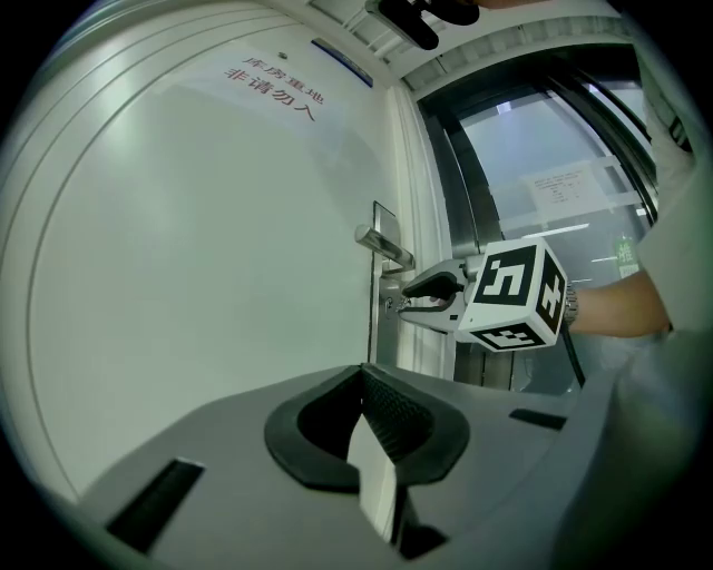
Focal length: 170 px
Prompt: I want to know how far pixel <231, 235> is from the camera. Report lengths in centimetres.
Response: 14.2 centimetres.

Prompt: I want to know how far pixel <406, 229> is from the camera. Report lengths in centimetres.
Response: 34.7 centimetres.

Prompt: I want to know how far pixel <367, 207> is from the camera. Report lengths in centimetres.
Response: 29.0 centimetres.

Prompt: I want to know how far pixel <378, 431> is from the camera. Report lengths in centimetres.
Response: 8.0 centimetres.

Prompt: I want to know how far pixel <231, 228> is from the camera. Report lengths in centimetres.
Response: 14.2 centimetres.

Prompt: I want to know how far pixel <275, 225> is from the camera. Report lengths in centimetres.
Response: 17.6 centimetres.

